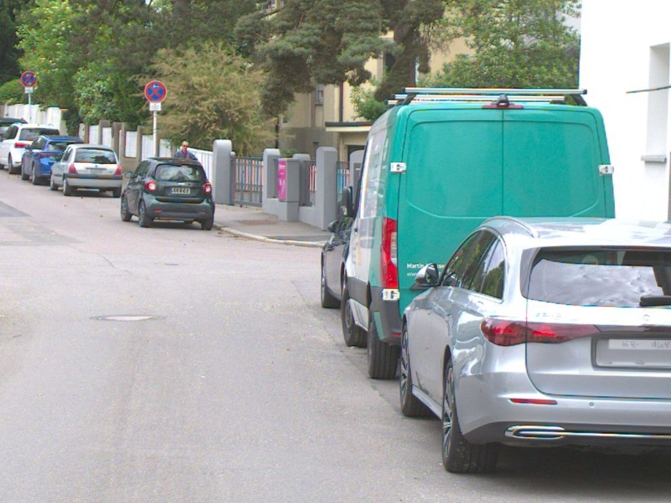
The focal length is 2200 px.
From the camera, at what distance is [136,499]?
37.3ft

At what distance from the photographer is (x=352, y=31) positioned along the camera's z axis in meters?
46.8

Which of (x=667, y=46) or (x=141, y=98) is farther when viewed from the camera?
(x=141, y=98)

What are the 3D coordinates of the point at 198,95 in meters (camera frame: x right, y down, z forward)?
(-4.05, -4.59, 64.95)

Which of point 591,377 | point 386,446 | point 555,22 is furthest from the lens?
point 555,22

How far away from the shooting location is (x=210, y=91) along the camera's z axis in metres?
64.8

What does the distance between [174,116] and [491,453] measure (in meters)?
56.7

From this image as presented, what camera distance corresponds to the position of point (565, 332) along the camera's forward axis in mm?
11786

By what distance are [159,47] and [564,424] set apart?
55.1 meters

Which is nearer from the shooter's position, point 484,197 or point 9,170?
point 484,197

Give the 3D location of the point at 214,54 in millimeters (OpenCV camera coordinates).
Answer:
(-3529, -5736, 64063)

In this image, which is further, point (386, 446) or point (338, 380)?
point (338, 380)

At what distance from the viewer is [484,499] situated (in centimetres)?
1175

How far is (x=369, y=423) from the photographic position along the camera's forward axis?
15.4 metres

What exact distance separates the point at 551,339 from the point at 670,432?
79 cm

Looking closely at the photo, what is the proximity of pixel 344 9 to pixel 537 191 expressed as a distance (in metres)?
29.2

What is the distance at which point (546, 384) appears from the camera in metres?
11.7

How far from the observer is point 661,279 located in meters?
11.8

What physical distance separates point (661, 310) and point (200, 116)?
52.2m

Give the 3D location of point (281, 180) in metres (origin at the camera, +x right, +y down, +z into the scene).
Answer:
(-1.36, -1.80, 55.71)

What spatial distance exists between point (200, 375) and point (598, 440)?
715 cm

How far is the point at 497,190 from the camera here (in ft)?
58.4

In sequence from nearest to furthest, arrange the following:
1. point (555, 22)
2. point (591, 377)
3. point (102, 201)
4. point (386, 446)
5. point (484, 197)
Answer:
point (591, 377) → point (386, 446) → point (484, 197) → point (555, 22) → point (102, 201)
